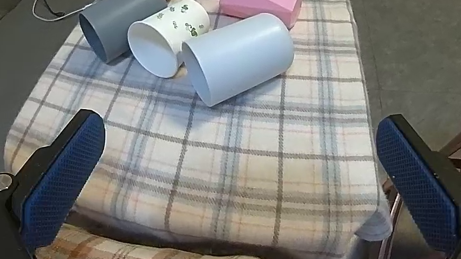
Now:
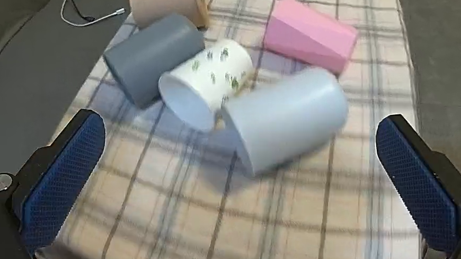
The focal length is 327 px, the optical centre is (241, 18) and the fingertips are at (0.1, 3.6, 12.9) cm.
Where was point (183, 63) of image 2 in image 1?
[149, 16]
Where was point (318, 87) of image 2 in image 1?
[266, 27]
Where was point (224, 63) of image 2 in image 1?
[184, 14]
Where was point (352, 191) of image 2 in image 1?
[305, 122]
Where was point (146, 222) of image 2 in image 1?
[116, 157]
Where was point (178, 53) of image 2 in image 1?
[145, 11]
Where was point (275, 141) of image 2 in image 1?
[230, 71]
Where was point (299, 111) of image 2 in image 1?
[249, 46]
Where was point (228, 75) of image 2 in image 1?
[187, 24]
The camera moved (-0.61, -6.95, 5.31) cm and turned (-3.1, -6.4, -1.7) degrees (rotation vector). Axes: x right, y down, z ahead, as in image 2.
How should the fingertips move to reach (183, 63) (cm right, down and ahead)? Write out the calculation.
Match in image 1: (149, 16)
Lens distortion: small
Corrected for the turn = (149, 16) rotated by (3.1, 6.4, 1.7) degrees = (188, -4)
Disparity in y = -4 - 63 = -67 px
Pixels from centre = -4 - 18 = -22 px
Depth = (focal length * move down - pixels from centre * move ahead) / disparity = (327 * (-6.95) - (-22) * 5.31) / (-67) = (-2272.65 - (-116.82)) / (-67) = -2155.83 / (-67) = 32.2 cm
Right of the camera = (x - centre x) * depth / focal length = (183 - 241) * 32.2 / 327 = -5.7 cm
Down from the camera = (y - centre y) * depth / focal length = (63 - 18) * 32.2 / 327 = 4.4 cm
Offset = (right, down, depth) - fingertips = (-5.7, 4.4, 32.2) - (0.1, 3.6, 12.9) = (-5.8, 0.8, 19.3) cm
Between the fingers? no
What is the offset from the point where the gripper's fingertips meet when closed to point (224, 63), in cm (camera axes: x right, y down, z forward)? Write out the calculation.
Match in image 1: (184, 14)
Lens distortion: small
Corrected for the turn = (184, 14) rotated by (3.1, 6.4, 1.7) degrees = (221, -5)
Disparity in y = -5 - 63 = -68 px
Pixels from centre = -5 - 18 = -23 px
Depth = (focal length * move down - pixels from centre * move ahead) / disparity = (327 * (-6.95) - (-23) * 5.31) / (-68) = (-2272.65 - (-122.13)) / (-68) = -2150.52 / (-68) = 31.6 cm
Right of the camera = (x - centre x) * depth / focal length = (224 - 241) * 31.6 / 327 = -1.6 cm
Down from the camera = (y - centre y) * depth / focal length = (63 - 18) * 31.6 / 327 = 4.3 cm
Offset = (right, down, depth) - fingertips = (-1.6, 4.3, 31.6) - (0.1, 3.6, 12.9) = (-1.7, 0.7, 18.7) cm
Between the fingers? no
